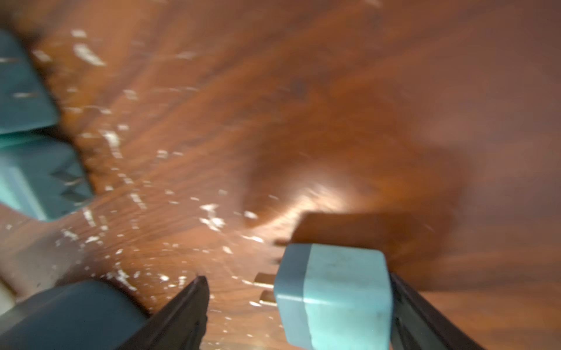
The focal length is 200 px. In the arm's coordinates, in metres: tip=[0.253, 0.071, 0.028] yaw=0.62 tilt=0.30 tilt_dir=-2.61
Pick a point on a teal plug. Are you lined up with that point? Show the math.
Teal plug: at (332, 295)
Spot straight below the gripper: (287, 288)
Gap right in the image ≈ 0.020 m
Gap up in the image ≈ 0.015 m (measured in the arm's xy plane; from this camera angle, the point appears below the landing spot)
Image right, in the arm's axes = (cos(yaw), sin(yaw)) = (cos(0.62), sin(0.62)) = (0.814, 0.581)
Image up, in the arm's axes = (-sin(yaw), cos(yaw)) = (-0.581, 0.814)
Move = gap right × image right + gap up × image up = 0.020 × (0.814, 0.581) + 0.015 × (-0.581, 0.814) = (0.008, 0.024) m
Target = tip + move = (0.253, 0.071) + (0.008, 0.024) = (0.261, 0.095) m
Distance to move = √(0.008² + 0.024²) = 0.025 m
Lined up (within 0.02 m)? 0.025 ≥ 0.02, so no
